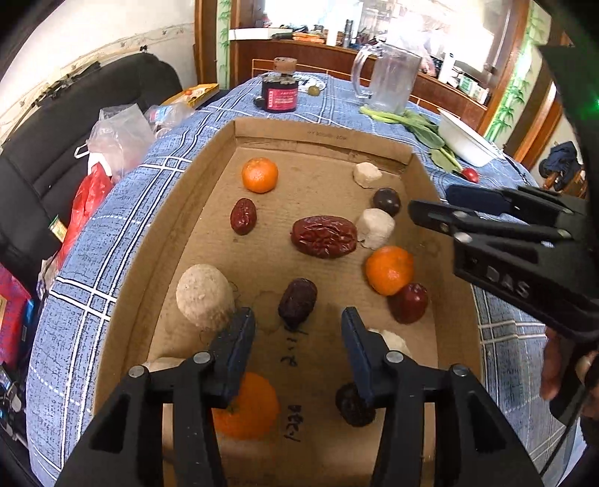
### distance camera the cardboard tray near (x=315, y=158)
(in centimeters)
About 23.5 cm.

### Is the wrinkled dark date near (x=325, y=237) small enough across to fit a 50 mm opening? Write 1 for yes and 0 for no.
1

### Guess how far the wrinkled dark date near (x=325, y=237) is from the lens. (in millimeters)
About 148 mm.

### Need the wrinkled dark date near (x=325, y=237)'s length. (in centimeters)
About 4.3 cm.

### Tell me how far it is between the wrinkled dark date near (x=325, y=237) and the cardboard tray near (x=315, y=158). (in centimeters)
About 12.6 cm.

